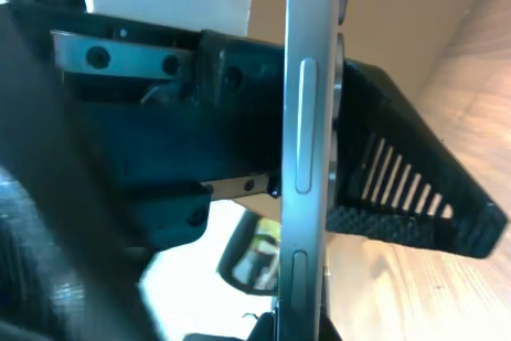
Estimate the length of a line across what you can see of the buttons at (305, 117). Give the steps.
Real span: about 2.3 cm
Opposite edges: (302, 193), (308, 58)
Apparent span = sqrt((308 - 302)^2 + (193 - 58)^2) = 135 px
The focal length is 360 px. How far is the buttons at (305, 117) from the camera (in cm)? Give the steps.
Depth = focal length * real span / apparent span = 360 * 2.3 / 135 = 6.1 cm
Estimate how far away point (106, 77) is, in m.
0.10
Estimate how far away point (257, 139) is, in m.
0.14
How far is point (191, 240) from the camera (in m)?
0.12
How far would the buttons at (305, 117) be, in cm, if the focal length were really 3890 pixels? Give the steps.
Depth = focal length * real span / apparent span = 3890 * 2.3 / 135 = 66.3 cm
